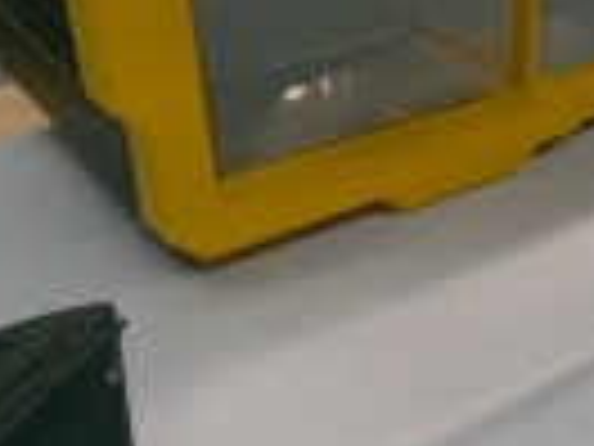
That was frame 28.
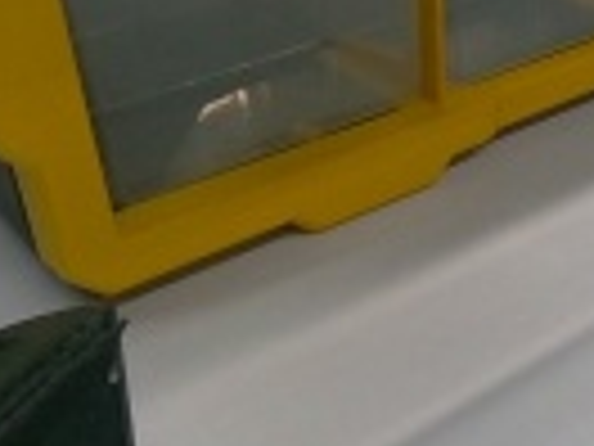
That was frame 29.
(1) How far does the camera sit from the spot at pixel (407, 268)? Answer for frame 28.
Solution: 0.293 m.
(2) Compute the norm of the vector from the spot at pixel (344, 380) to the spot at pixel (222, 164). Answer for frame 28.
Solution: Straight line: 0.078 m.
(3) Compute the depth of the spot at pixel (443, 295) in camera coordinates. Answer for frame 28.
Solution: The spot at pixel (443, 295) sits about 0.279 m away.
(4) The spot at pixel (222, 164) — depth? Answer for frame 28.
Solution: It's roughly 0.293 m from the lens.
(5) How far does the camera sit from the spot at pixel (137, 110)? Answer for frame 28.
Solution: I'd estimate 0.258 m.
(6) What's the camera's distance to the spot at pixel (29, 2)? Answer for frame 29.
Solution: It's roughly 0.241 m from the lens.
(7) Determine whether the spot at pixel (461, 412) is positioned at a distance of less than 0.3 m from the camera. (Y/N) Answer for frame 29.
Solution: Y.
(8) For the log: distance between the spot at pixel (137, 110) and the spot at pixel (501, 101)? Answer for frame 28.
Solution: About 0.132 m apart.
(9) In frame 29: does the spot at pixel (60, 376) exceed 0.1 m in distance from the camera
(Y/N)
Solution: N.
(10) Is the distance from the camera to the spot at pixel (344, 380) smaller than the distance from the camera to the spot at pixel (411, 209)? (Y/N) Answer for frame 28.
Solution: Y.
